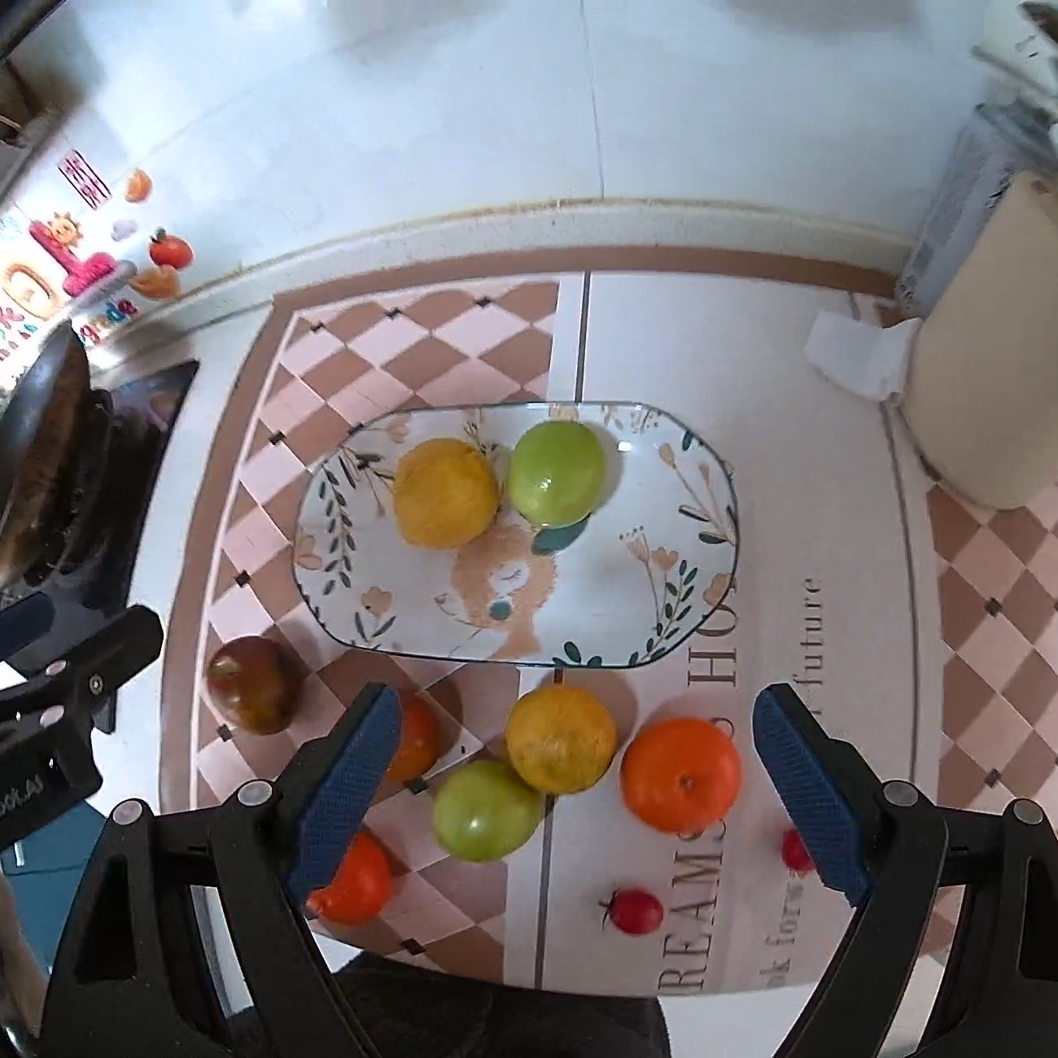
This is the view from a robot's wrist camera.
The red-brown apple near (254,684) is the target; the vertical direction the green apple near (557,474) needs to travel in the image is down.
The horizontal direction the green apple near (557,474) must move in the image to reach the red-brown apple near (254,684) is left.
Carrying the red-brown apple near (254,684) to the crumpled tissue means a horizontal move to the right in the frame.
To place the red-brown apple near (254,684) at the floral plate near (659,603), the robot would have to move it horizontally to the right in the image.
